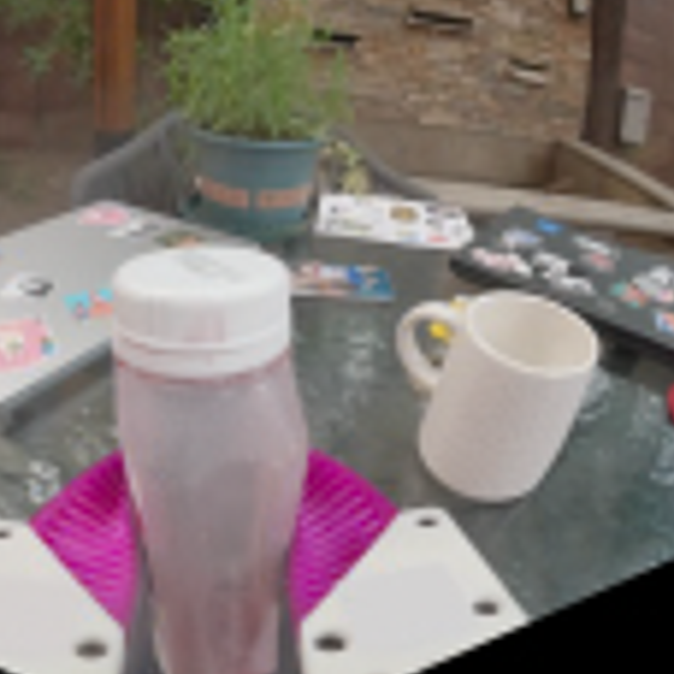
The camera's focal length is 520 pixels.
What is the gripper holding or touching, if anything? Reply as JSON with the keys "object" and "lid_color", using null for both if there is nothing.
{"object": "clear bottle", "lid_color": "white"}
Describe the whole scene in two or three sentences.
A glass-topped outdoor table holds a white mug, a potted green plant and laptops covered in stickers. In the foreground, a clear bottle with a white lid sits between the gripper's white and magenta fingers. Behind the table are a chair, wooden posts and a rough brown wall.
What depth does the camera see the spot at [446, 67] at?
~9.8 feet
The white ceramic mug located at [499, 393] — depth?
~0.9 feet
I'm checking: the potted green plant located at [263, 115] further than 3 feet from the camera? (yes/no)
No
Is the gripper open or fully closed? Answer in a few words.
Partly open, around a bottle.
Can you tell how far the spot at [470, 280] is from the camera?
~1.8 feet
